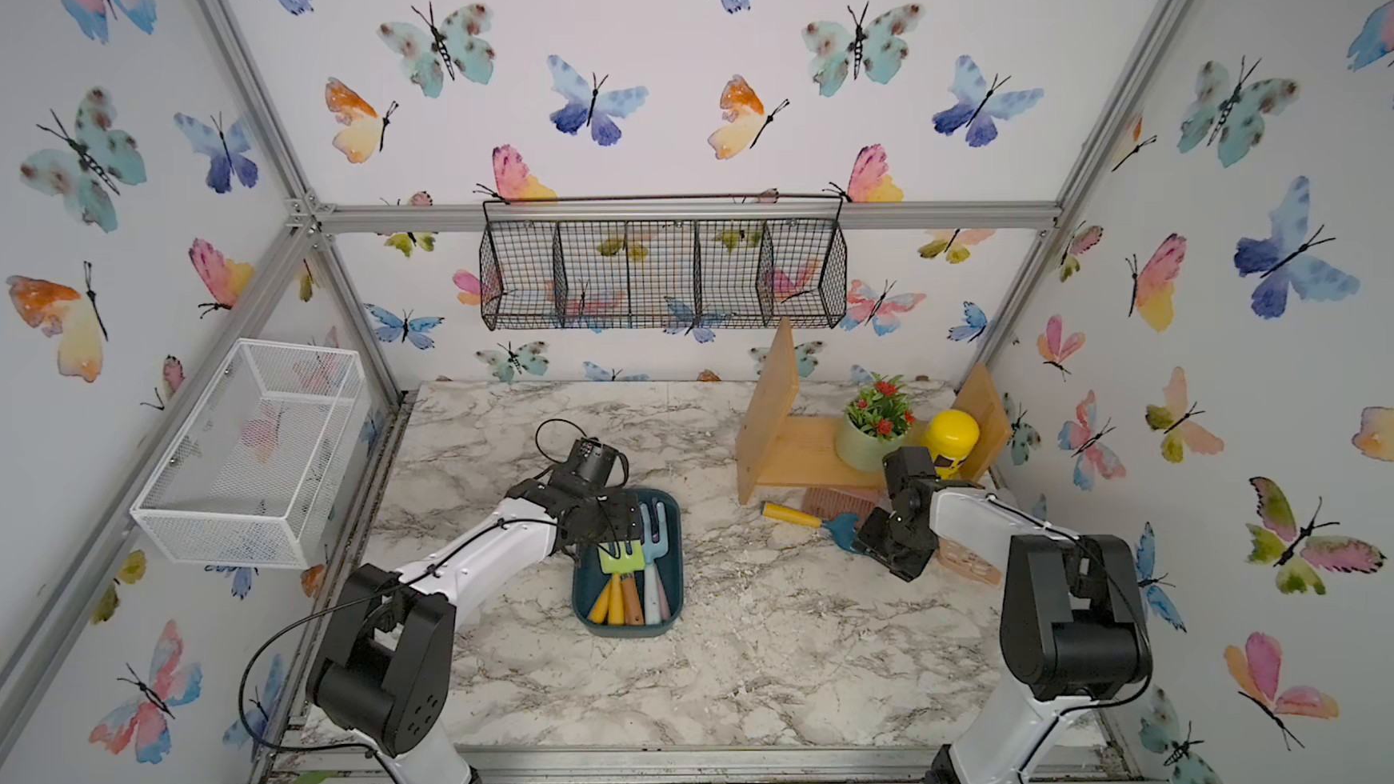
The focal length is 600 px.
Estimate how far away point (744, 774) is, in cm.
81.5
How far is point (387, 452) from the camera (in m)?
1.186
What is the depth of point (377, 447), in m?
1.215
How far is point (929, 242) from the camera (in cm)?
101.7
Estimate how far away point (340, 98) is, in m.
0.839
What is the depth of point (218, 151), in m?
0.794
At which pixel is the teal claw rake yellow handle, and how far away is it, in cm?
(616, 587), 92.1 cm
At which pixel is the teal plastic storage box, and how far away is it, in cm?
(589, 578), 95.8 cm
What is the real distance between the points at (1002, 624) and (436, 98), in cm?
94.6
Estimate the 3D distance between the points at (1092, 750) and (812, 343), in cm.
78.3
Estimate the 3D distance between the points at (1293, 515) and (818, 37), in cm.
77.2
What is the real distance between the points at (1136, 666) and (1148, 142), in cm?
72.8
